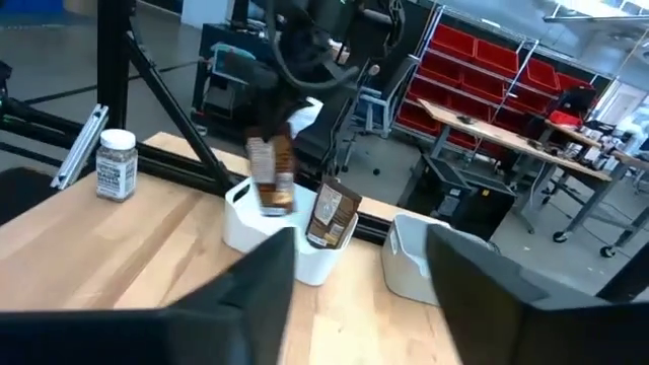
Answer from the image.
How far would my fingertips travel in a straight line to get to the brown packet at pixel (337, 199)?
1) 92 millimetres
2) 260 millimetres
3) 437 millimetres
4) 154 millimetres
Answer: 3
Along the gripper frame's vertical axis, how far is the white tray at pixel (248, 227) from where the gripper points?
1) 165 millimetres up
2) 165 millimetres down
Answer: 2
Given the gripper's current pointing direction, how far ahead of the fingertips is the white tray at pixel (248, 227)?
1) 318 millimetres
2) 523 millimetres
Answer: 1
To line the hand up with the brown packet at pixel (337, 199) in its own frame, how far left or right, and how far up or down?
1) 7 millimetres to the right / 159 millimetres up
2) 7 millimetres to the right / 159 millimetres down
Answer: 2
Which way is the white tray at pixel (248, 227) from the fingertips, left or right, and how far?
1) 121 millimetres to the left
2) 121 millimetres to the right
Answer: 1
